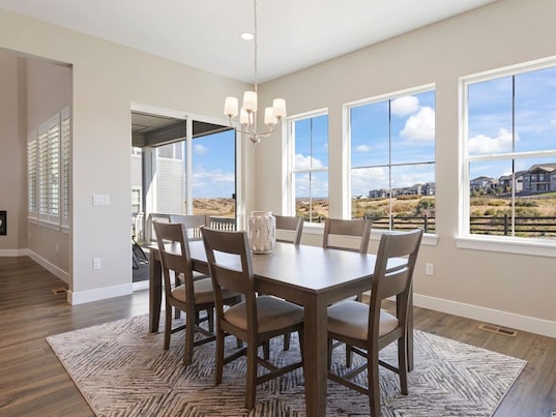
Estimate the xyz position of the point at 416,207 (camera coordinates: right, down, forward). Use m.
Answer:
(1.53, -0.01, 3.82)

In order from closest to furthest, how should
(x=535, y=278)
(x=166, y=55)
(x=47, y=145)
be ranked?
1. (x=535, y=278)
2. (x=166, y=55)
3. (x=47, y=145)

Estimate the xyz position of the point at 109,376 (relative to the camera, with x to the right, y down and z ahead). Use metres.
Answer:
(-1.09, 1.08, 2.30)

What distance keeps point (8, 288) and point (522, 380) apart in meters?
5.50

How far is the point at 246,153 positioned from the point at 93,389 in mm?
3933

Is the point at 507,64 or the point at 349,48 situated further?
the point at 349,48

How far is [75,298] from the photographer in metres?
3.87

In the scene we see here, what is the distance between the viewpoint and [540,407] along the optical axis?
1899 millimetres

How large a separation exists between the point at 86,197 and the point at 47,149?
231 cm

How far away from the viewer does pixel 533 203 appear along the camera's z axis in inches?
119

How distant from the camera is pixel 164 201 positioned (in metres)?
4.91

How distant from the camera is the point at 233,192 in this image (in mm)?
5482

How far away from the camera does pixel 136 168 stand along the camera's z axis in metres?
4.58

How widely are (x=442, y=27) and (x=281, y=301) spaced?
3.14 m

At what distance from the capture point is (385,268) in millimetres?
1779

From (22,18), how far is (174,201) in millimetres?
2530

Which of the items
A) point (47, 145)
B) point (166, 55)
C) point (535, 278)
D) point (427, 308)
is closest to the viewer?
point (535, 278)

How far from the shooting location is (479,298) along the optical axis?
3.25 m

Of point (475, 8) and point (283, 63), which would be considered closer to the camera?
point (475, 8)

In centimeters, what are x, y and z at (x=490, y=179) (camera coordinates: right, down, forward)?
(203, -28, 329)

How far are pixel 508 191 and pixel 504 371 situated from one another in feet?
5.45

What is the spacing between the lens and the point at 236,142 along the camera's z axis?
18.0 feet

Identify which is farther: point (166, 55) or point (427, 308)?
point (166, 55)
